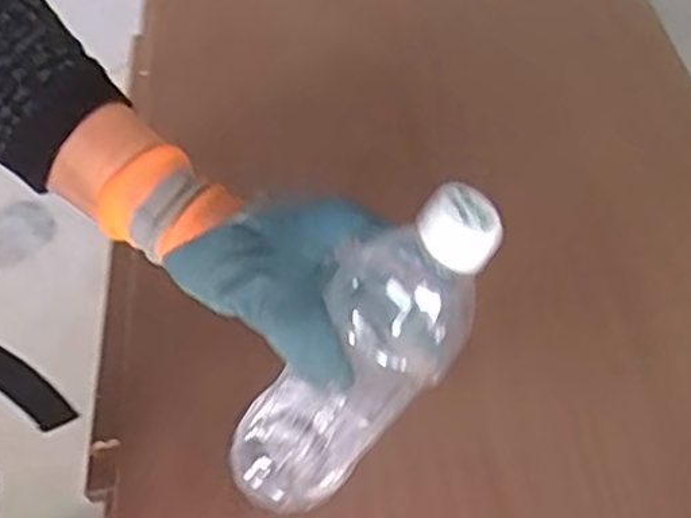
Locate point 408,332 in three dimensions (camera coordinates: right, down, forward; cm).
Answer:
(3.2, 3.7, 39.6)

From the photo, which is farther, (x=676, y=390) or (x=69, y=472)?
(x=69, y=472)

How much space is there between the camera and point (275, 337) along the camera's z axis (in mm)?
360

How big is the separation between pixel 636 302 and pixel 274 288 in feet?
1.318

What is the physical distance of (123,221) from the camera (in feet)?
1.324

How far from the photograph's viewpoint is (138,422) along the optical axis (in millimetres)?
640

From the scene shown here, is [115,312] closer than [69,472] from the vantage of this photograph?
Yes

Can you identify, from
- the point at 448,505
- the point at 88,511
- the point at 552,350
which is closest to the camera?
the point at 448,505

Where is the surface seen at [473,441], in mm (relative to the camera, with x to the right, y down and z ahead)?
(96, 137, 590)

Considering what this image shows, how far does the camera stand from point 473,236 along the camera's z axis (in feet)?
1.033

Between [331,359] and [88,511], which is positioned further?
[88,511]

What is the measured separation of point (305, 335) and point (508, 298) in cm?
36.2

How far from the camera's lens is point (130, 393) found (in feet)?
2.152

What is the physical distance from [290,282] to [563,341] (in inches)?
13.37

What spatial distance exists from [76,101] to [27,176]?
0.156ft

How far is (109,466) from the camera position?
629 millimetres

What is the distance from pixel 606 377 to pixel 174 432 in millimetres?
333

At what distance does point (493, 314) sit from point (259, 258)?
34.8cm

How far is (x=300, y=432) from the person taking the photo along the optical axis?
1.517 ft

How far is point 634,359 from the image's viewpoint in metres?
0.603

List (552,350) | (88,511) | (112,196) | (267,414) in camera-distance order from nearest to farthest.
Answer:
1. (112,196)
2. (267,414)
3. (552,350)
4. (88,511)

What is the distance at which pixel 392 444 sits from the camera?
59.3cm

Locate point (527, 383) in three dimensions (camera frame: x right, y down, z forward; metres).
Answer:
(0.142, 0.098, 0.610)
